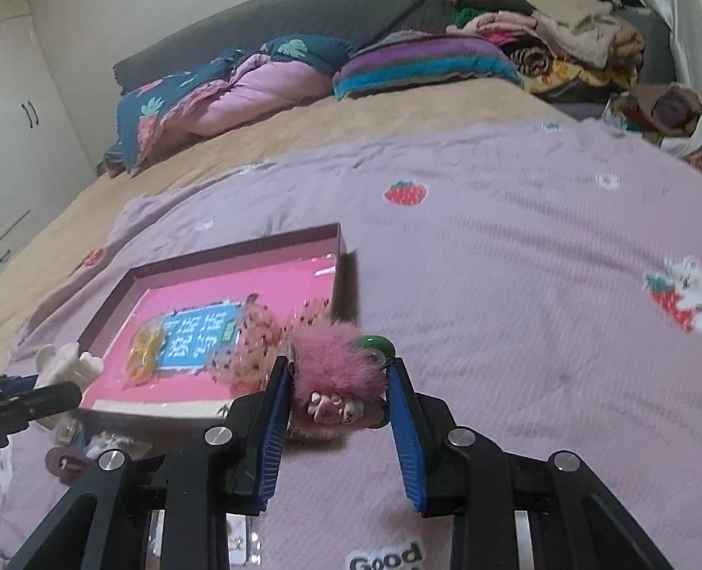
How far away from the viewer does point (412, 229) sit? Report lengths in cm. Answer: Approximately 39.1 centimeters.
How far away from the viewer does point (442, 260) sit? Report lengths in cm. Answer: Approximately 33.7 centimeters.
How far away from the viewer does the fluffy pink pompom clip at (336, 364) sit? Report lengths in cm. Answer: Approximately 11.6 centimeters.
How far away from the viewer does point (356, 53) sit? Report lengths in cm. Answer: Approximately 112.1 centimeters.
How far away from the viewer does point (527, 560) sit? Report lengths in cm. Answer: Approximately 13.2 centimeters.
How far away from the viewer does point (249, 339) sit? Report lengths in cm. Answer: Approximately 28.5 centimeters.
